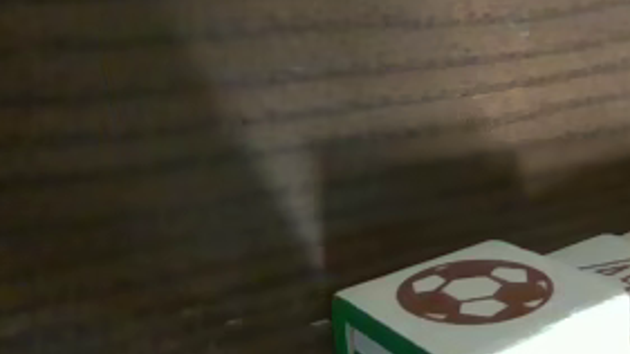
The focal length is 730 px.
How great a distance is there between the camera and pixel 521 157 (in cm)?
12.0

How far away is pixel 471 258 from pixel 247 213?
3.4 cm

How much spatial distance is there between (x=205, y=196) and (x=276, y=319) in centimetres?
2.1

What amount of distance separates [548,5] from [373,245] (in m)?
0.048

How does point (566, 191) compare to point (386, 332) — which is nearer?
point (386, 332)

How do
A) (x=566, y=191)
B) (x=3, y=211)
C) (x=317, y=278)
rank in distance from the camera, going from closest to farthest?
(x=3, y=211) < (x=317, y=278) < (x=566, y=191)

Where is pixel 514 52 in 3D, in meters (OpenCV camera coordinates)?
(0.032, -0.020, 0.116)

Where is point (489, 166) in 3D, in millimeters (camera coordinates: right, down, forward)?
(29, -2, 117)

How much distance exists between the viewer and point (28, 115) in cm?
8.5

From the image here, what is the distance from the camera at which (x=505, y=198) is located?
0.120 m

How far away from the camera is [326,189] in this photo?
0.341ft

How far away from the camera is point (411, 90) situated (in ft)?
0.355

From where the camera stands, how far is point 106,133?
0.293 feet

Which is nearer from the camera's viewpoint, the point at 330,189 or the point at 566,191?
the point at 330,189

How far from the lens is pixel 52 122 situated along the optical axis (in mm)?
86

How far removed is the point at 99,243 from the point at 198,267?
0.043ft

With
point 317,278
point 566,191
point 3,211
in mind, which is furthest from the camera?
point 566,191

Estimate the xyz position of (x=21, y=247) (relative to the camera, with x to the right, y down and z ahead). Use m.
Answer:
(-0.033, 0.008, 0.087)

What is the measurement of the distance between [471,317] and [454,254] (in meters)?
0.023

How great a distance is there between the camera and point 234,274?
0.326 feet

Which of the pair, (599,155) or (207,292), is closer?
(207,292)

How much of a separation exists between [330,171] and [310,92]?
0.011 metres

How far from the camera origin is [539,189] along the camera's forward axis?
0.123 metres
